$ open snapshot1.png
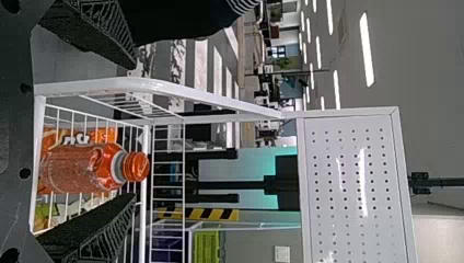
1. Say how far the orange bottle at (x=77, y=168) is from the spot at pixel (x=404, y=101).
3.55 metres
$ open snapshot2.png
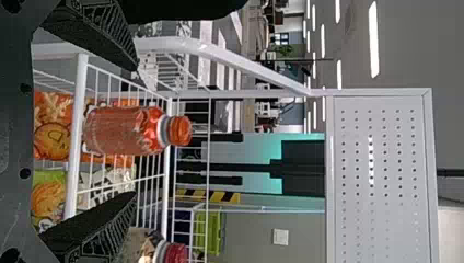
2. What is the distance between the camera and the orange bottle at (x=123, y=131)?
0.28 metres
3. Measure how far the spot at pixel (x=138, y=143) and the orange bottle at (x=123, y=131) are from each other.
0.02 metres
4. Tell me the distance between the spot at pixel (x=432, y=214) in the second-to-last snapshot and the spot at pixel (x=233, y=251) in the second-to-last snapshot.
1.63 metres
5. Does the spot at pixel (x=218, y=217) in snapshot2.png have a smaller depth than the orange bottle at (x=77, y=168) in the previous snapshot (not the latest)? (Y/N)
N
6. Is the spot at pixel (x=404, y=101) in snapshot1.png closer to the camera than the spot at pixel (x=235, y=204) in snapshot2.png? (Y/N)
N
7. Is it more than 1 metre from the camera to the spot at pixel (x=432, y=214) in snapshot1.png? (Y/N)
Y
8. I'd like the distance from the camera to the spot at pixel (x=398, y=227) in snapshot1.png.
0.42 metres
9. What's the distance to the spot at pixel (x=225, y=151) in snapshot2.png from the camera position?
2.20 metres
